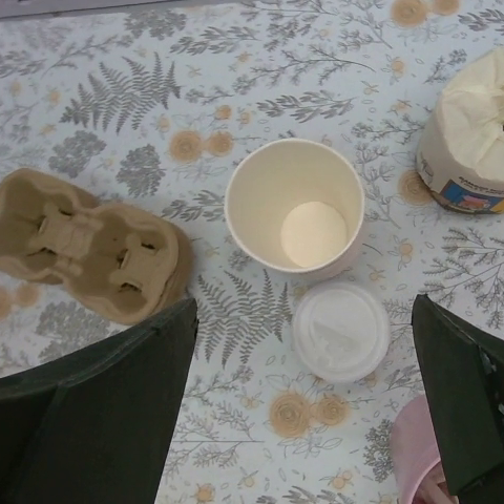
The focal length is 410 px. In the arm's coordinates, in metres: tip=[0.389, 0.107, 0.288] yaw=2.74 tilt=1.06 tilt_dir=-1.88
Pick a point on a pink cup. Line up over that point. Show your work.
Pink cup: at (416, 457)
Spot straight below the gripper: (347, 323)
Error right in the image: about 0.052 m
Error up in the image: about -0.092 m
Image right, in the arm's axes = (cos(yaw), sin(yaw)) = (cos(2.74), sin(2.74)) = (-0.920, 0.391)
Image up, in the arm's axes = (-sin(yaw), cos(yaw)) = (-0.391, -0.920)
Move = error right * image right + error up * image up = 0.052 * (-0.920, 0.391) + (-0.092) * (-0.391, -0.920) = (-0.012, 0.105) m
Target = tip + move = (0.389, 0.107) + (-0.012, 0.105) = (0.377, 0.212) m
Distance to move = sqrt((-0.012)^2 + 0.105^2) = 0.106 m
Lined up before the move (within 0.02 m)? 0.106 >= 0.02, so no
